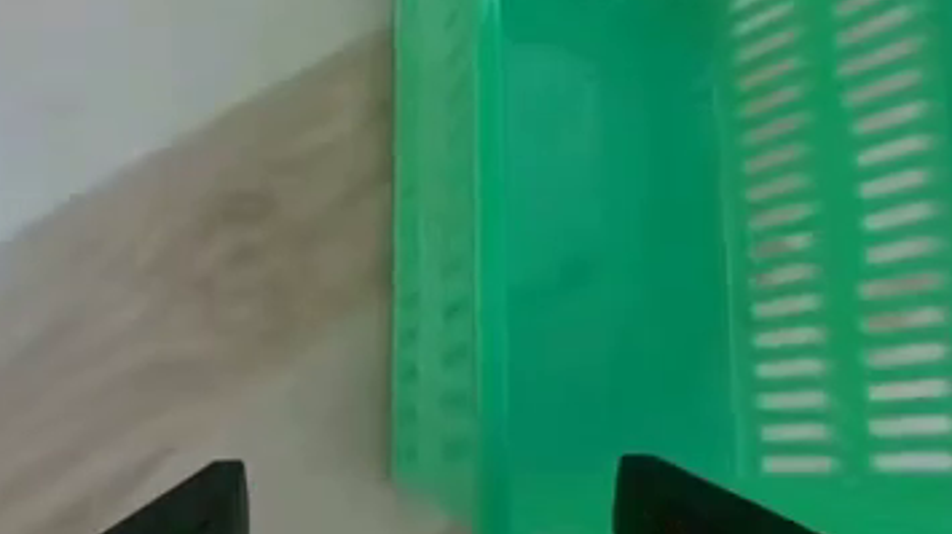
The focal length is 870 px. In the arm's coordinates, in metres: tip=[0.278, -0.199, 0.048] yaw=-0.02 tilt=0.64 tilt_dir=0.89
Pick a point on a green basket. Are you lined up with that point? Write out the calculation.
Green basket: at (703, 253)
Spot straight below the gripper: (274, 491)
Error right in the image ≈ 0.108 m
Error up in the image ≈ 0.056 m
Image right, in the arm's axes = (cos(yaw), sin(yaw)) = (cos(-0.02), sin(-0.02)) = (1.000, -0.020)
Image up, in the arm's axes = (-sin(yaw), cos(yaw)) = (0.020, 1.000)
Move = error right · image right + error up · image up = 0.108 · (1.000, -0.020) + 0.056 · (0.020, 1.000) = (0.109, 0.054) m
New position = tip + move = (0.278, -0.199) + (0.109, 0.054) = (0.387, -0.145) m
Length of the move = √(0.109² + 0.054²) = 0.122 m
Lined up (within 0.02 m)? 0.122 ≥ 0.02, so no
